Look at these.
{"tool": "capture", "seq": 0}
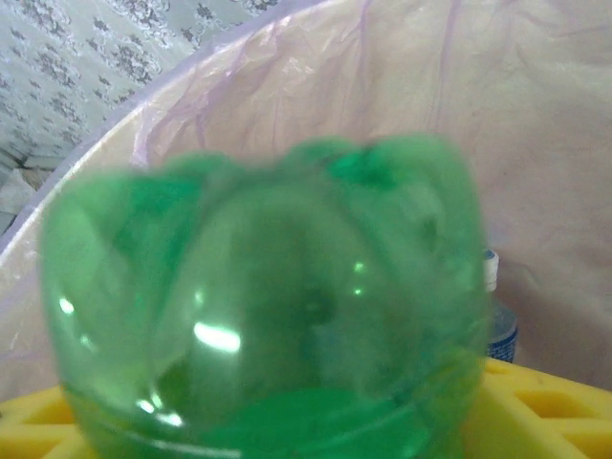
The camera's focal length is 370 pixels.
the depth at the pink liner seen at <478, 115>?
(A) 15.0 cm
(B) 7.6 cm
(A) 15.0 cm
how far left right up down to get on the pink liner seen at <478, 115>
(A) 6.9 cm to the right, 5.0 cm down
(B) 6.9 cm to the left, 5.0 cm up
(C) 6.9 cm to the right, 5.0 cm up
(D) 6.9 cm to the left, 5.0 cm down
(C) 6.9 cm to the right, 5.0 cm up
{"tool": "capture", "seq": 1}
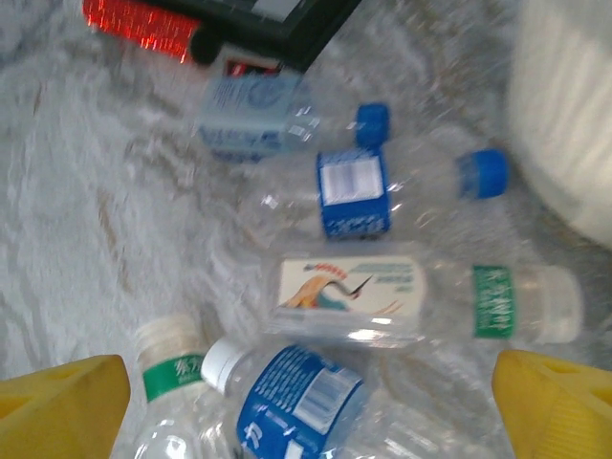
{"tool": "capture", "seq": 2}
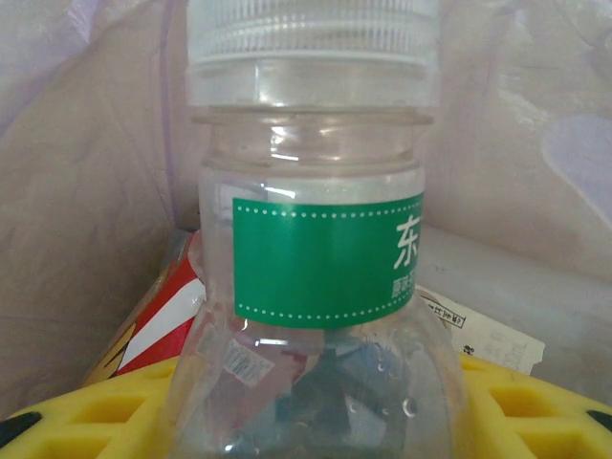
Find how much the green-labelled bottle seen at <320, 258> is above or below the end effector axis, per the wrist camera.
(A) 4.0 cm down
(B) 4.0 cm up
(B) 4.0 cm up
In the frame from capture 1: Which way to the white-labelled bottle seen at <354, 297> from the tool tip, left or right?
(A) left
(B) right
(B) right
